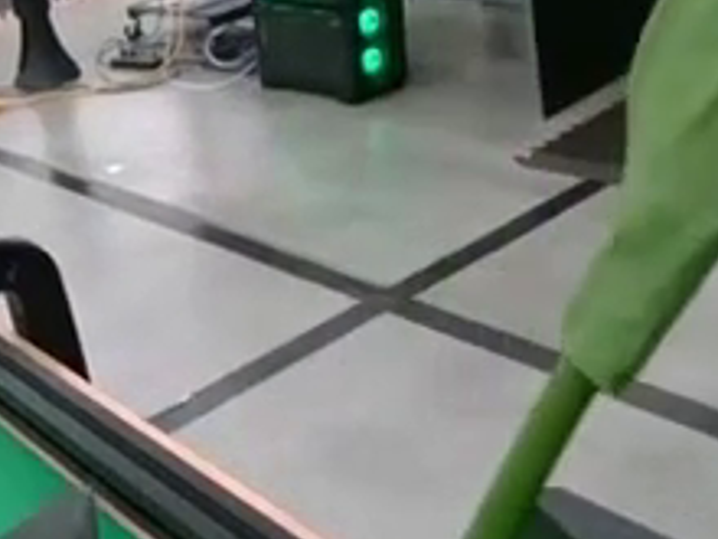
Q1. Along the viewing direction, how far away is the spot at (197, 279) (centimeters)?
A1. 238.2 centimeters.

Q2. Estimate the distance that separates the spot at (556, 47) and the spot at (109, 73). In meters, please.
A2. 1.683 meters.

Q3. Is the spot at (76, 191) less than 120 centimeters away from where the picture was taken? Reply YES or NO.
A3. NO.

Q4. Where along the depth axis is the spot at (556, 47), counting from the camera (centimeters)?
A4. 306.6 centimeters.

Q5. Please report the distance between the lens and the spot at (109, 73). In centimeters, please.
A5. 390.5 centimeters.

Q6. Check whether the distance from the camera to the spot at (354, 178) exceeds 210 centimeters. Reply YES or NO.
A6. YES.

